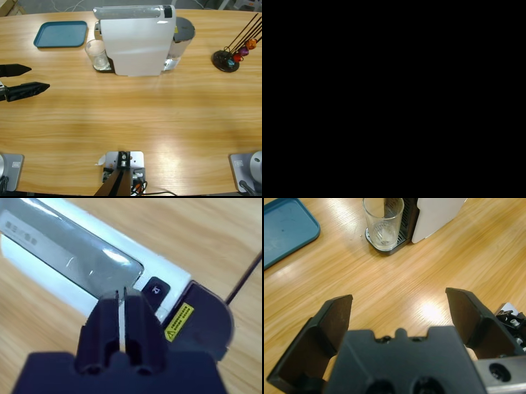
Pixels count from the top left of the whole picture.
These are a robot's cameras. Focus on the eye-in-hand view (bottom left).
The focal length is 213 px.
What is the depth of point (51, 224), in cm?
21.0
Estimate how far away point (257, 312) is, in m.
0.383
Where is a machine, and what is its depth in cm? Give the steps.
Pixel: (71, 262)
Edges: (88, 314), (133, 239)
Size in pixels = sqrt((133 - 88)^2 + (314 - 239)^2) = 87 px
True size: about 8.8 cm
Distance = focal length * true size / size in pixels = 213 * 8.8 / 87 = 21.5 cm
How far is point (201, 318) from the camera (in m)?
0.232
